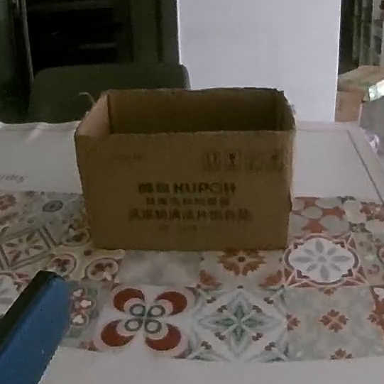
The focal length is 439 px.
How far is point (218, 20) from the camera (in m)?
1.553
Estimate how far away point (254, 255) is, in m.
0.492
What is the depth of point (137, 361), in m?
0.347
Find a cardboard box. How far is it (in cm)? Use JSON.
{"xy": [186, 180], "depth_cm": 45.4}
